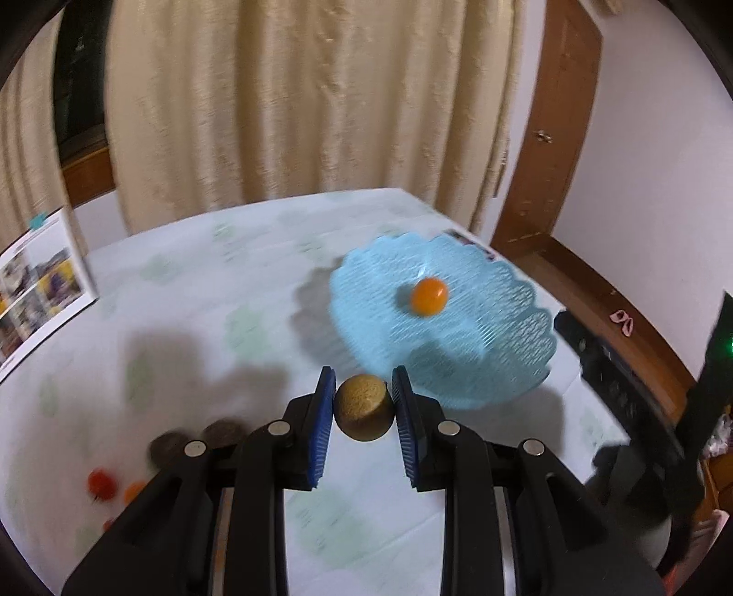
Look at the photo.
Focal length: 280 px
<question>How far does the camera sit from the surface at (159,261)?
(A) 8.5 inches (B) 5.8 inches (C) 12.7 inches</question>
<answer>(C) 12.7 inches</answer>
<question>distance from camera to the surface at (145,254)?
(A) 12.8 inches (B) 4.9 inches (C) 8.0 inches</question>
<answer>(A) 12.8 inches</answer>
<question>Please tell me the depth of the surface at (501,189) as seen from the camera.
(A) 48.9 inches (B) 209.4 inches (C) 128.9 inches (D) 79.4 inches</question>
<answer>(A) 48.9 inches</answer>
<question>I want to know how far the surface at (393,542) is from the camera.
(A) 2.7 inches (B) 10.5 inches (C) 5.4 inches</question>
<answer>(C) 5.4 inches</answer>
